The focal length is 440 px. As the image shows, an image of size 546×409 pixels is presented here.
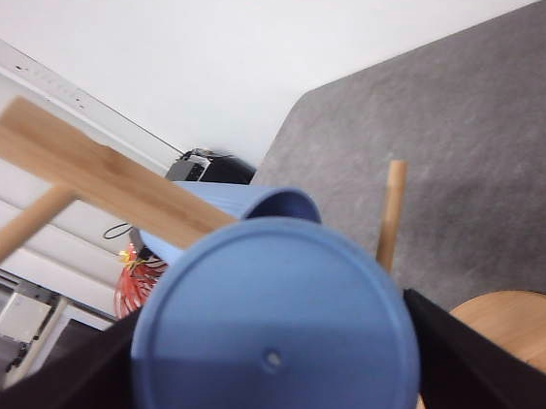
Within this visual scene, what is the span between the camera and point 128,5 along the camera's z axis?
1043mm

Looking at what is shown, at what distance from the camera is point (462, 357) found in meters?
0.088

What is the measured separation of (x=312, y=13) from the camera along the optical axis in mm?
724

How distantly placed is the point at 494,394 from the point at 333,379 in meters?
0.029

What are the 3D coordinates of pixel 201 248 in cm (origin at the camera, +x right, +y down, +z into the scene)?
(-1.5, 0.9, 9.4)

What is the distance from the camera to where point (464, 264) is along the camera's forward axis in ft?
1.272

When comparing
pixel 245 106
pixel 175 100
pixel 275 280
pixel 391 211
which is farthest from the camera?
pixel 175 100

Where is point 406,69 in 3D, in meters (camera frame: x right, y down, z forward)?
(0.199, -0.201, 0.648)

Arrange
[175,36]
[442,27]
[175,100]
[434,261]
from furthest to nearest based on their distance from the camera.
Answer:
1. [175,100]
2. [175,36]
3. [442,27]
4. [434,261]

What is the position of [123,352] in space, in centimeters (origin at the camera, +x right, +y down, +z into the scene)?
(-3.1, 3.1, 9.4)

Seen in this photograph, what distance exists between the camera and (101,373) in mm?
86

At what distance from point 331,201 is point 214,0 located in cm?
47.7

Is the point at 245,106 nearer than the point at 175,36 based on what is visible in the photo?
No

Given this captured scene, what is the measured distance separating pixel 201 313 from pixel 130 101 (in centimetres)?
191.4

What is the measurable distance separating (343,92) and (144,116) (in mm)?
1372

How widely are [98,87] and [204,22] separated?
1.152 meters

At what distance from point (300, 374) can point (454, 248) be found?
0.357 m

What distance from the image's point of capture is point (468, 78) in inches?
20.37

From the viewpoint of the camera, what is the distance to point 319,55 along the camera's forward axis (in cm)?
82.0

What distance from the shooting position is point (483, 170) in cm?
42.6

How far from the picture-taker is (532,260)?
1.105ft

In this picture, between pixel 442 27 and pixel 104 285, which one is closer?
pixel 442 27

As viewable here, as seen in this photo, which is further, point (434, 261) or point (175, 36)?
point (175, 36)
